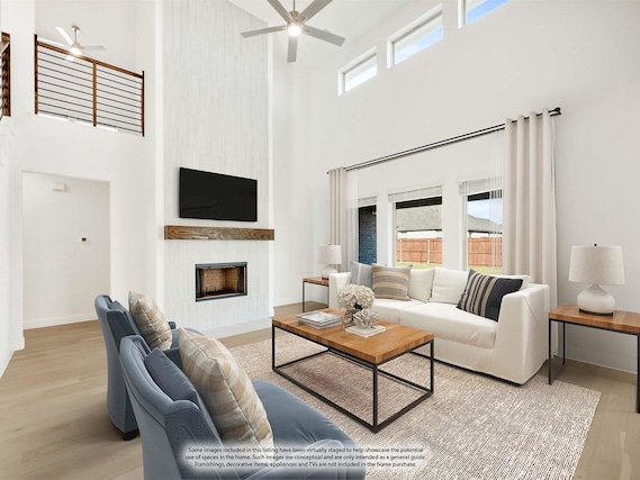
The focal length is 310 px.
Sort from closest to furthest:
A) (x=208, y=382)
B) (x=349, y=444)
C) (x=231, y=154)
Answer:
1. (x=208, y=382)
2. (x=349, y=444)
3. (x=231, y=154)

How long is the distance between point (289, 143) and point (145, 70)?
266cm

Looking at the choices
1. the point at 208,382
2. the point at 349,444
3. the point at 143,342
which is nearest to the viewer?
the point at 208,382

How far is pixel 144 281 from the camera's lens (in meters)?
4.11

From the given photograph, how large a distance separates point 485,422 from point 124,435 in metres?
2.31

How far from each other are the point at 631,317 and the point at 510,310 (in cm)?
89

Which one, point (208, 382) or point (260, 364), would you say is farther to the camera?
point (260, 364)

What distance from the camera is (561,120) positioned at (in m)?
3.30

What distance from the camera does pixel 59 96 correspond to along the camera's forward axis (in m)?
4.60

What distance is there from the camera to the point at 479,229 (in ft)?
13.1

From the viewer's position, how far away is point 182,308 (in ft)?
13.3

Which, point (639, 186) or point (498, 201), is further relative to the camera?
point (498, 201)

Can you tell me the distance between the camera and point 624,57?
2.97 metres

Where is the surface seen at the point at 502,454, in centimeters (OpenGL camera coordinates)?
(102, -121, -180)

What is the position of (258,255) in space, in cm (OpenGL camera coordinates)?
(-99, -25, -487)

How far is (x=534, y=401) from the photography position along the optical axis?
7.81ft

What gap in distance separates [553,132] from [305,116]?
428 centimetres

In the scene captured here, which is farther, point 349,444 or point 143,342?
point 143,342

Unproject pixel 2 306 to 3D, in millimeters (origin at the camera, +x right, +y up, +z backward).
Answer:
(-3045, -636, -2831)

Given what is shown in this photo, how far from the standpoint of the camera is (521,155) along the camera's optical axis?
342 cm

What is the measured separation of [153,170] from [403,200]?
11.7ft

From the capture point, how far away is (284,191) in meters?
5.96

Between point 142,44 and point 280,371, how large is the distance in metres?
4.82
